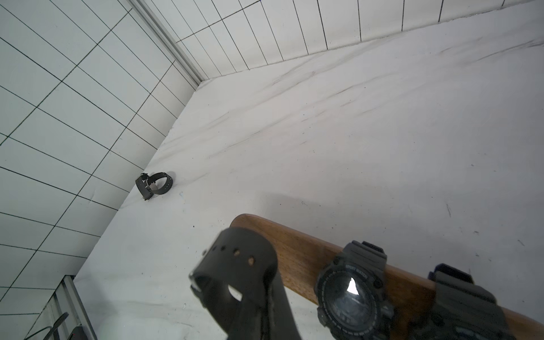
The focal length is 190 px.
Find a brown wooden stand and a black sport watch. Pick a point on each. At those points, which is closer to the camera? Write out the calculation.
Brown wooden stand: pixel (305, 253), depth ≈ 17.8 cm
Black sport watch: pixel (356, 312), depth ≈ 13.5 cm
Depths: 13.5 < 17.8
Closer: black sport watch
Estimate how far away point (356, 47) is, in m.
0.406
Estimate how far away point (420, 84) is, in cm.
29.2
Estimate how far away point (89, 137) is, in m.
0.547
